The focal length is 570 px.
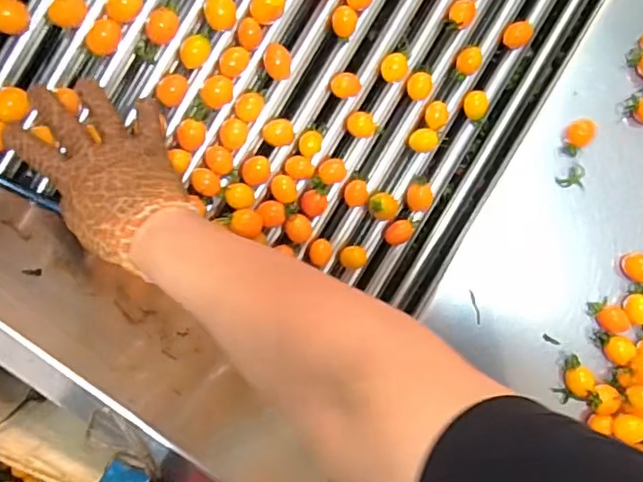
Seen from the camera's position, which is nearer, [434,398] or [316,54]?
[434,398]

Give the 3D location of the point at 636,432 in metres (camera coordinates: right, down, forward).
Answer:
(0.281, 0.171, 0.505)

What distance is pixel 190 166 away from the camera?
51.4cm

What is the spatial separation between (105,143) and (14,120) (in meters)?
0.094

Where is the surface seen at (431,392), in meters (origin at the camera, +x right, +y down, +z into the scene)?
(0.040, 0.055, 0.207)

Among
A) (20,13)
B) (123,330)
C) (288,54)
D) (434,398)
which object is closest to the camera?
(434,398)

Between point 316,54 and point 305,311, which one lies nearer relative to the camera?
point 305,311

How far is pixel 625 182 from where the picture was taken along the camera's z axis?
0.542 m

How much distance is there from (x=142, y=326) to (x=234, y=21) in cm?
26.4

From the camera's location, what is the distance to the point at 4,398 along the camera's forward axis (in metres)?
0.404

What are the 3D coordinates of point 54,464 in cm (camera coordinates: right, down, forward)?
(-16.2, 13.5, 36.4)

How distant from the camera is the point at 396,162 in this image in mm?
574

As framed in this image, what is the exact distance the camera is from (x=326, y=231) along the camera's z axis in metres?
0.566

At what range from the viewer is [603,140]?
0.541m

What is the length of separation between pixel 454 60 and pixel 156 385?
1.323 ft

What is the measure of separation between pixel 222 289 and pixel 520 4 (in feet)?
1.497

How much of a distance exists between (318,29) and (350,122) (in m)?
0.088

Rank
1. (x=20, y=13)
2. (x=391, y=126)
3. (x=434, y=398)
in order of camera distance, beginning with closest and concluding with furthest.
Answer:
1. (x=434, y=398)
2. (x=20, y=13)
3. (x=391, y=126)

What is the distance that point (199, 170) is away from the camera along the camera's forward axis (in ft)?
1.668

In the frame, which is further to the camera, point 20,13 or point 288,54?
point 288,54

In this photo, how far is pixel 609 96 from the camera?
0.543 m

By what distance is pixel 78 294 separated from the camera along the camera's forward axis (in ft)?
1.317

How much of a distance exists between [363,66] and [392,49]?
0.033 metres
